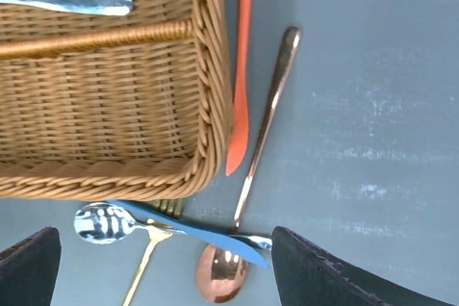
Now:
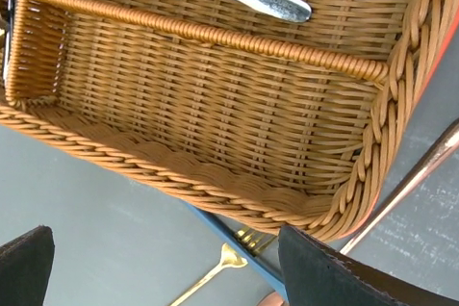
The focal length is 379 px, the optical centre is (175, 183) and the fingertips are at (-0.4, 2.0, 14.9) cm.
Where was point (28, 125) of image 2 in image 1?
out of view
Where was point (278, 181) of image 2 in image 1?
[162, 155]
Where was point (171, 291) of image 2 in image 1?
[121, 286]
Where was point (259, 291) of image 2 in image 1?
[194, 251]
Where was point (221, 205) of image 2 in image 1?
[109, 191]
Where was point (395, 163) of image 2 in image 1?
[252, 90]
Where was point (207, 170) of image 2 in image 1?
[96, 168]
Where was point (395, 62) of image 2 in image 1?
[194, 16]
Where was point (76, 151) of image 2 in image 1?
out of view
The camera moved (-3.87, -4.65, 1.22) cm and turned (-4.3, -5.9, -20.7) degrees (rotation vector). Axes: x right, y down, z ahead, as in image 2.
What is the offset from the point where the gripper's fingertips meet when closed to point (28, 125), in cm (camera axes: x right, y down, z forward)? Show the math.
In image 1: out of view, so can't triangulate
Depth ≈ 29.9 cm
Right of the camera = (x - centre x) * depth / focal length = (28 - 175) * 29.9 / 379 = -11.6 cm
Down from the camera = (y - centre y) * depth / focal length = (125 - 183) * 29.9 / 379 = -4.6 cm
From the fingertips = (right, down, depth) - fingertips = (-11.6, -4.6, 29.9) - (-0.4, 2.0, 14.9) = (-11.2, -6.6, 15.0) cm
Between the fingers? no
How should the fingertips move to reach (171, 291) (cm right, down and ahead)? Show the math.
In image 1: (121, 286)
Lens distortion: small
Without the rotation = (121, 286) rotated by (4.3, 5.9, 20.7) degrees = (133, 237)
Disparity in y = 237 - 291 = -54 px
Pixels from centre = 237 - 183 = 54 px
Depth = (focal length * move down - pixels from centre * move ahead) / disparity = (379 * (-4.65) - 54 * 1.22) / (-54) = (-1762.35 - 65.88) / (-54) = -1828.23 / (-54) = 33.9 cm
Right of the camera = (x - centre x) * depth / focal length = (171 - 175) * 33.9 / 379 = -0.4 cm
Down from the camera = (y - centre y) * depth / focal length = (291 - 183) * 33.9 / 379 = 9.7 cm
From the fingertips = (right, down, depth) - fingertips = (-0.4, 9.7, 33.9) - (-0.4, 2.0, 14.9) = (0.0, 7.7, 19.0) cm
Between the fingers? no
